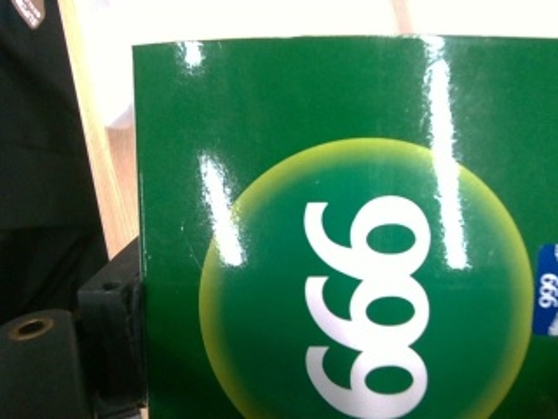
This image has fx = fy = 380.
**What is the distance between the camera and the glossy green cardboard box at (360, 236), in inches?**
2.5 inches.

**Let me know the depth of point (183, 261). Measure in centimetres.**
6.8 centimetres.

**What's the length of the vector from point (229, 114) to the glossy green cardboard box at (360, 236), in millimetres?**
30 millimetres.

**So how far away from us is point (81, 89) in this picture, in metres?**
0.267 metres.

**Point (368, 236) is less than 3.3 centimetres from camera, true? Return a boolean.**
False

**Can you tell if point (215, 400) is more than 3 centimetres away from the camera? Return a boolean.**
True

